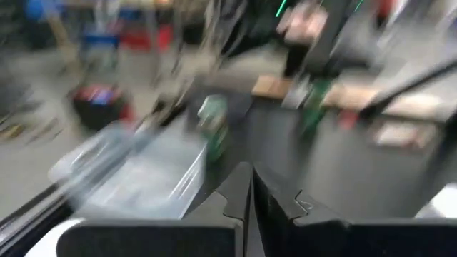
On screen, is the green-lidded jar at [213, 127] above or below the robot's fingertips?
above
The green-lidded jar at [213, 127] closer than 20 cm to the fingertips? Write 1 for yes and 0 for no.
0
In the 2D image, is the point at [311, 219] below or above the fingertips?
below
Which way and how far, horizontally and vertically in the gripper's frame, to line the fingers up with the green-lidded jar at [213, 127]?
left by 4.5 cm and down by 9.3 cm
